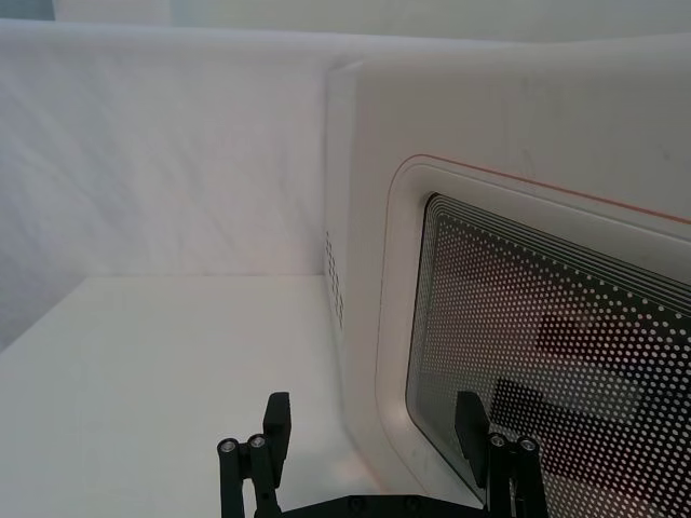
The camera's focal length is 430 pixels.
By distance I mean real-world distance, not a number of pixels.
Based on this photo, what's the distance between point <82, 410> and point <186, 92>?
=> roughly 0.336 metres
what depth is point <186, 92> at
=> roughly 0.472 metres
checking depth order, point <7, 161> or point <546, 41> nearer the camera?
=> point <7, 161>
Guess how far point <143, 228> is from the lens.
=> roughly 0.530 metres
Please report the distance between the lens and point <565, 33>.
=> roughly 0.608 metres
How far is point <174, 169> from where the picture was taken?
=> roughly 0.505 metres
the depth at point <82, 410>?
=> roughly 0.329 metres
